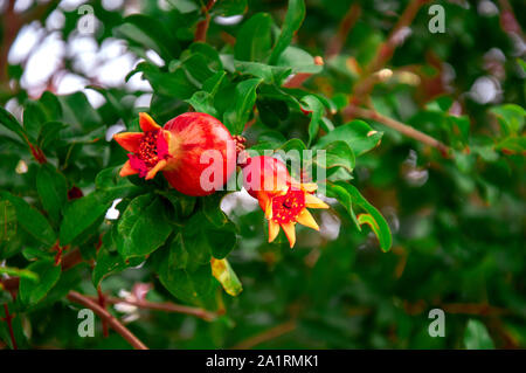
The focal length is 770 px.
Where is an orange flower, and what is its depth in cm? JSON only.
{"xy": [281, 197], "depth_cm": 38.7}
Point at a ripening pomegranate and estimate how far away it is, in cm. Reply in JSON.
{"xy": [181, 152], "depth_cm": 38.2}
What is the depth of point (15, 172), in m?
0.524
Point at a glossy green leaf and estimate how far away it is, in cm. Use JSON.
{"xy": [353, 137], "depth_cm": 43.4}
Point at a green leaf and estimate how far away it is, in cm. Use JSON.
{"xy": [369, 216], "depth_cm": 42.3}
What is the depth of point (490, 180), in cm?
63.8
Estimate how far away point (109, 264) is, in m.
0.424
